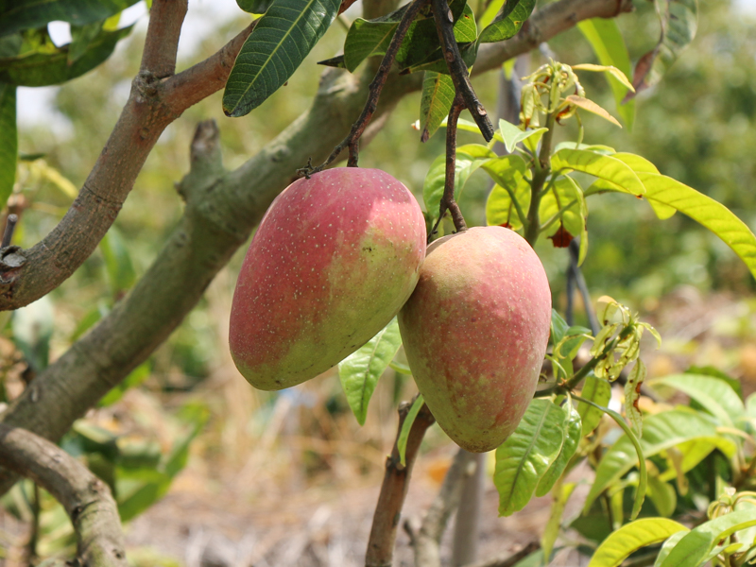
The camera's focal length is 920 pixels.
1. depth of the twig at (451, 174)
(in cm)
44.0
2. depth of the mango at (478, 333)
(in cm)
42.5
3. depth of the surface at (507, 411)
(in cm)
43.2
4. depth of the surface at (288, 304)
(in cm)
41.8
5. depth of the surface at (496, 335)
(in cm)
42.6
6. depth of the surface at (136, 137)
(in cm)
50.8
